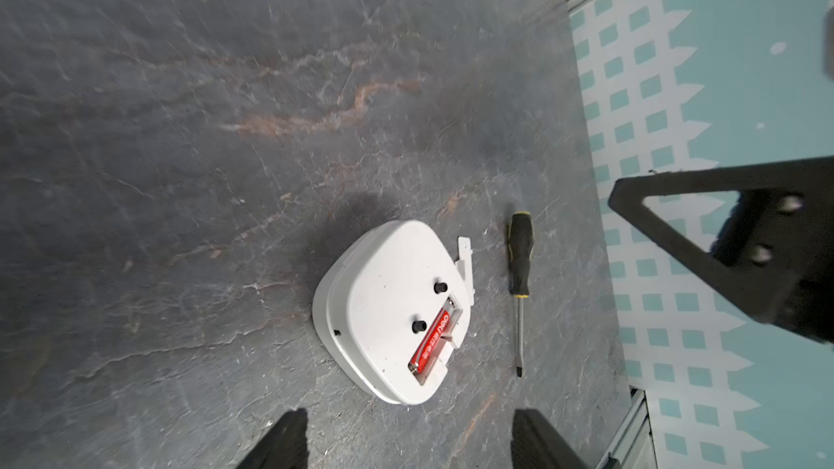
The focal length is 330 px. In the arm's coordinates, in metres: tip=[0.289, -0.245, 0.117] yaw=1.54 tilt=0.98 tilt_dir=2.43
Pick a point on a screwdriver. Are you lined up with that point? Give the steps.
Screwdriver: at (519, 229)
Where the gripper would land if lowered straight down: (268, 388)
Gap right in the image ≈ 0.231 m
Gap up in the image ≈ 0.119 m
Image right, in the arm's axes = (cos(yaw), sin(yaw)) = (cos(1.54), sin(1.54)) = (0.031, 1.000)
Image up, in the arm's axes = (-sin(yaw), cos(yaw)) = (-1.000, 0.031)
Move = gap right * image right + gap up * image up = 0.231 * (0.031, 1.000) + 0.119 * (-1.000, 0.031) = (-0.112, 0.235) m
Target = tip + move = (0.289, -0.245) + (-0.112, 0.235) = (0.177, -0.010) m
Distance to move = sqrt((-0.112)^2 + 0.235^2) = 0.260 m
Lined up (within 0.02 m)? 0.260 >= 0.02, so no
